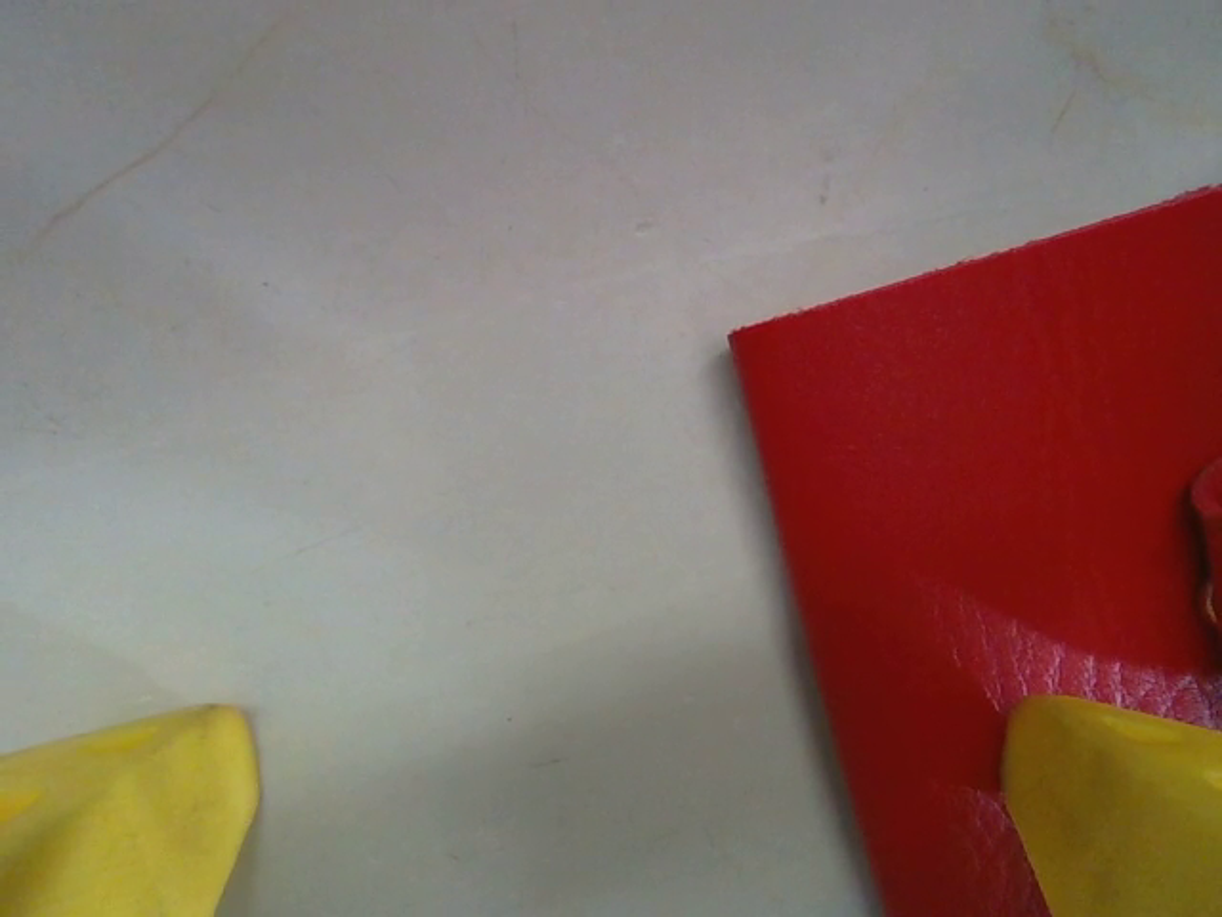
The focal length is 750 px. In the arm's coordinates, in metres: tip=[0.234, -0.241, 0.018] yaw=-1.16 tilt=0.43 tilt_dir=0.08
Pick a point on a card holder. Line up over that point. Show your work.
Card holder: pixel (995, 535)
Where the gripper would land: (619, 723)
Gap right in the image ≈ 0.048 m
Gap up in the image ≈ 0.024 m
Image right, in the arm's axes = (cos(yaw), sin(yaw)) = (cos(-1.16), sin(-1.16)) = (0.399, -0.917)
Image up, in the arm's axes = (-sin(yaw), cos(yaw)) = (0.917, 0.399)
Move = gap right * image right + gap up * image up = 0.048 * (0.399, -0.917) + 0.024 * (0.917, 0.399) = (0.041, -0.034) m
New position = tip + move = (0.234, -0.241) + (0.041, -0.034) = (0.275, -0.275) m
Length of the move = sqrt(0.041^2 + (-0.034)^2) = 0.053 m
Lined up already (within 0.02 m)? 0.053 >= 0.02, so no
